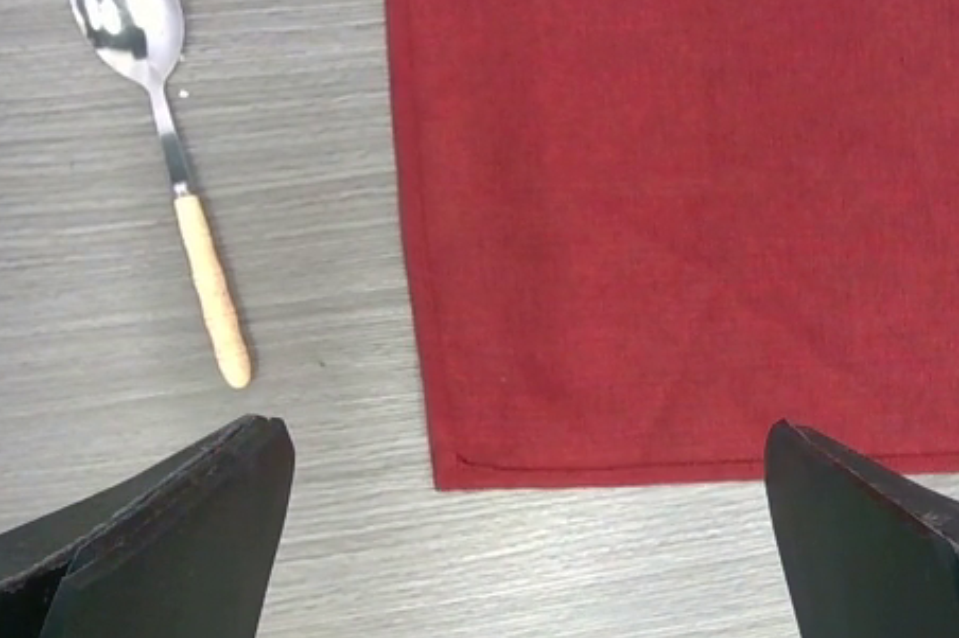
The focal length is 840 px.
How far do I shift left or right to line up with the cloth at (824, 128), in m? Right by 0.120 meters
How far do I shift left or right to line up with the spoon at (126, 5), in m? Left by 0.145 meters
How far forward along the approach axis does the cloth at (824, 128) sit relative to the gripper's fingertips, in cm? Approximately 20.5 centimeters
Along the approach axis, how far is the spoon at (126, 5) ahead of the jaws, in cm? Approximately 20.2 centimeters
